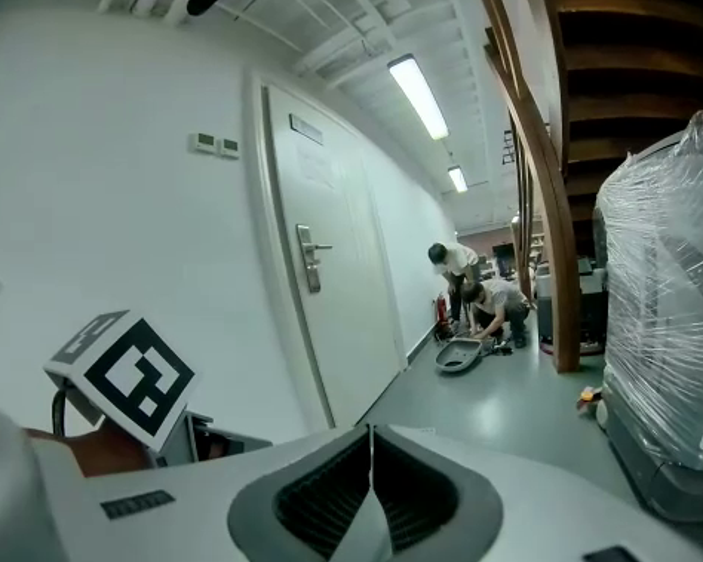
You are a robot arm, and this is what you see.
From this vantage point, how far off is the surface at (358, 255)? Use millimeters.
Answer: 1574 mm.
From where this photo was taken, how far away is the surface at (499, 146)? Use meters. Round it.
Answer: 3.05 m.
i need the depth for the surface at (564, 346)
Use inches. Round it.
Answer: 41 in.
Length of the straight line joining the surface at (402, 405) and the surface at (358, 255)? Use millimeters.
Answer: 1082 mm.
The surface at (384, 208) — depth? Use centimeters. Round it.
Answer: 212 cm.
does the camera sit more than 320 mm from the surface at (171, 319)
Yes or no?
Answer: Yes.
